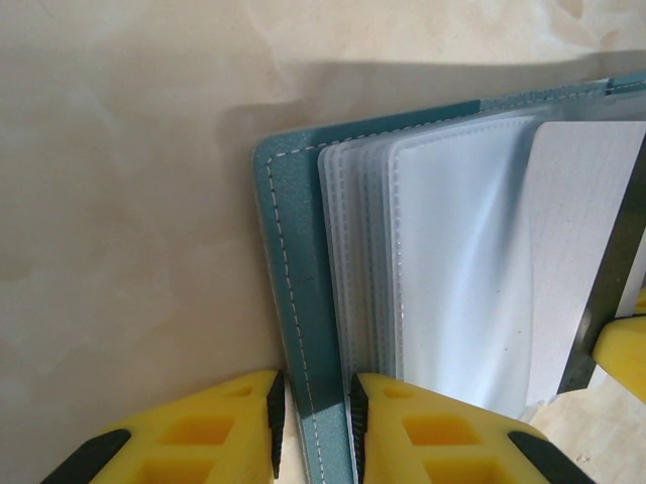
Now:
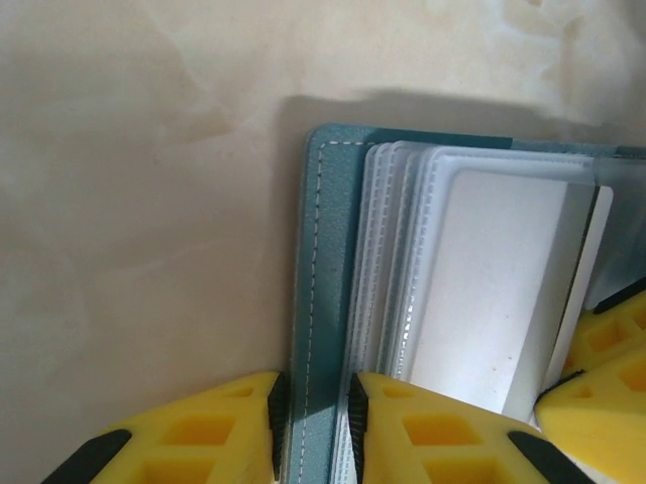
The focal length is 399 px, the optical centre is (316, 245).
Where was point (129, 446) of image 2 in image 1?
on the gripper
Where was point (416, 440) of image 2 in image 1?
on the gripper
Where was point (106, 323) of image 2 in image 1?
[187, 297]
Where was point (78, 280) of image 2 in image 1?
[166, 256]
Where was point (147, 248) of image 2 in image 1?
[228, 228]
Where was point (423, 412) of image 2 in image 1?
on the gripper
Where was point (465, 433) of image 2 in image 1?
on the gripper
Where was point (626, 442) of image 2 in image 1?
out of view
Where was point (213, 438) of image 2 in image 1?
on the gripper
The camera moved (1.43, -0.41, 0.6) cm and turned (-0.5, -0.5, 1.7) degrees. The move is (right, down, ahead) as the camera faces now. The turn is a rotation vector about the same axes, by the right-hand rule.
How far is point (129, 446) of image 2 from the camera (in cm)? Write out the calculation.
Same point in image 1: it moves with the camera, so can't triangulate
Estimated depth ≈ 5.9 cm
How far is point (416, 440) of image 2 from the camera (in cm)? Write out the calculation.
Same point in image 1: it moves with the camera, so can't triangulate
Estimated depth ≈ 7.0 cm
